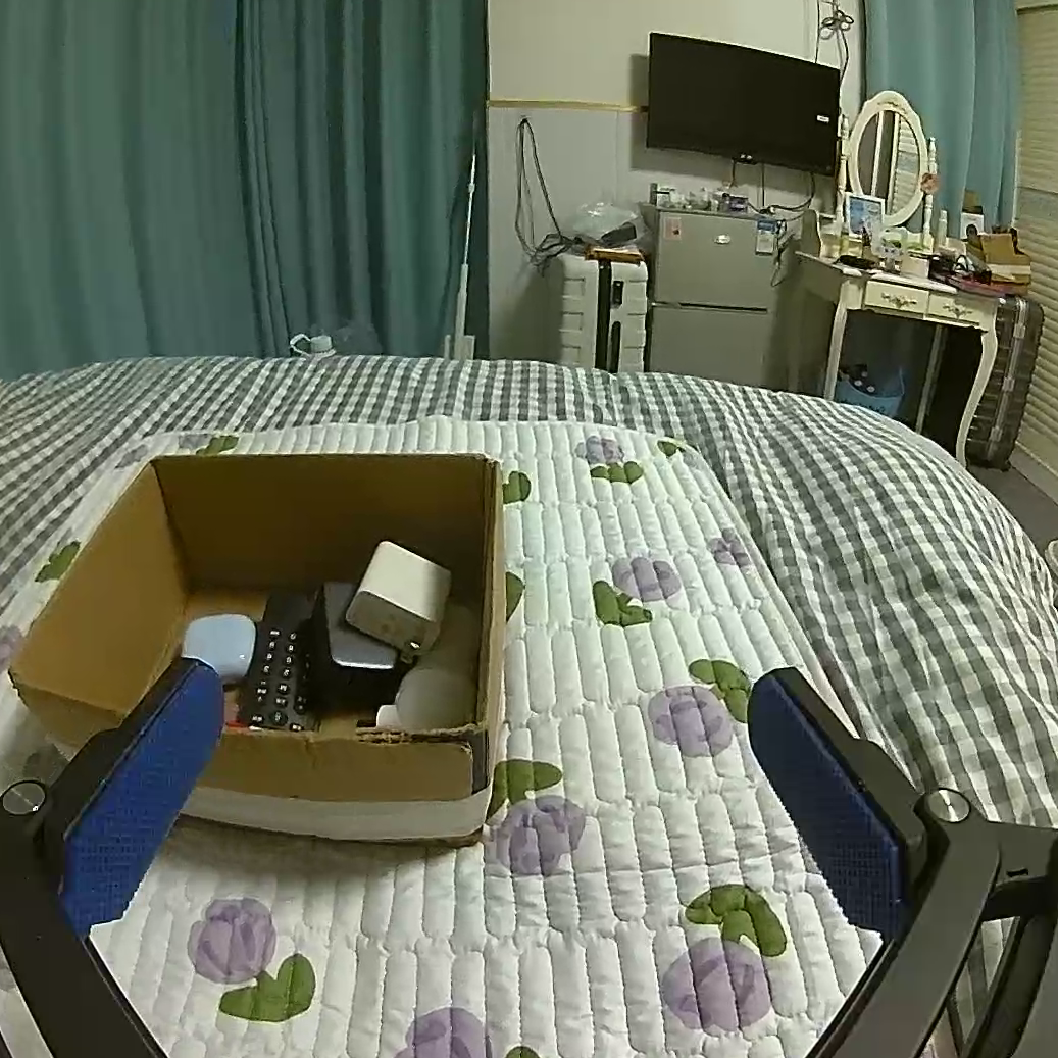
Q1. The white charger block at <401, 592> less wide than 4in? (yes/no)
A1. yes

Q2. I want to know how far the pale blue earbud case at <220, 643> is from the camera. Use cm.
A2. 35.0cm

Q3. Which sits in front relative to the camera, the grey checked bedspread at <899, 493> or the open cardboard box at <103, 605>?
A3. the open cardboard box

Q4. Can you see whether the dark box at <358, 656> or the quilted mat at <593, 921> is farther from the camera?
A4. the dark box

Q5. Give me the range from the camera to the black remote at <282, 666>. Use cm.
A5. 34.2cm

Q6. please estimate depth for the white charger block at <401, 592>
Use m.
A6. 0.333m

